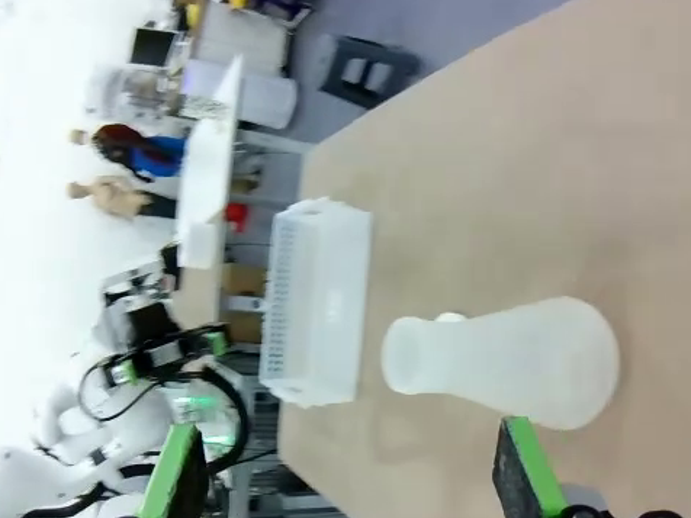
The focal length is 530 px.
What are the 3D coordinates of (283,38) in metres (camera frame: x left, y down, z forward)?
(0.475, -1.743, 3.867)

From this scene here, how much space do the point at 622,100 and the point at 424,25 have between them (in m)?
2.185

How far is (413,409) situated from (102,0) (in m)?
4.625

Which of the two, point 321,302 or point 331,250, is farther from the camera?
point 321,302

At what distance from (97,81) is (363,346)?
13.624 ft

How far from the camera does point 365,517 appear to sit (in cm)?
63.9

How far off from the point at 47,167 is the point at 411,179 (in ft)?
13.348

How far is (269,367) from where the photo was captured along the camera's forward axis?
84.8cm

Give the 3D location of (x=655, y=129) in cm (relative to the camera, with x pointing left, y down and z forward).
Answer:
(-23.7, -10.2, 34.5)

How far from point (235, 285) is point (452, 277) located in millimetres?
3294

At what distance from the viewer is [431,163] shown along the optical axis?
0.618m

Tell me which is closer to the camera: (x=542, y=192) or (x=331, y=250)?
(x=542, y=192)

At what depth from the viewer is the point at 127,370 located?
522mm

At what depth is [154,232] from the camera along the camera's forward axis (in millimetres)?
4313

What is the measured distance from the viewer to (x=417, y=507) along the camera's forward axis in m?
0.543

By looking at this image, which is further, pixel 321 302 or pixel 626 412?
pixel 321 302

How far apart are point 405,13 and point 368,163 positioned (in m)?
2.093

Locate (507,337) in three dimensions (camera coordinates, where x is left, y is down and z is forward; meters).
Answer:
(-0.105, 0.050, 0.326)

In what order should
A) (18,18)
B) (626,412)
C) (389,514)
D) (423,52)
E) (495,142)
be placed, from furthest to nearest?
(18,18) → (423,52) → (389,514) → (495,142) → (626,412)

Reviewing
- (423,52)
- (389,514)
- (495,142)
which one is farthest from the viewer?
(423,52)

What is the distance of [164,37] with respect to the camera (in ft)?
11.660

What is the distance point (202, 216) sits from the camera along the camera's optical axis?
193.3 cm

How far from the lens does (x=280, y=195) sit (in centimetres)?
381.1
